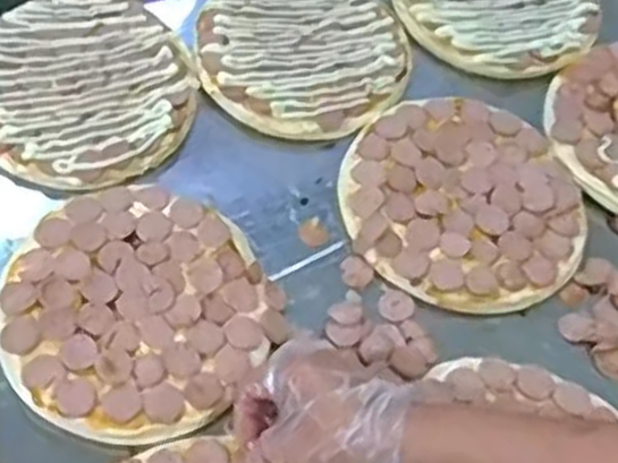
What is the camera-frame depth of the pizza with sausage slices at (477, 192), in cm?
73.1
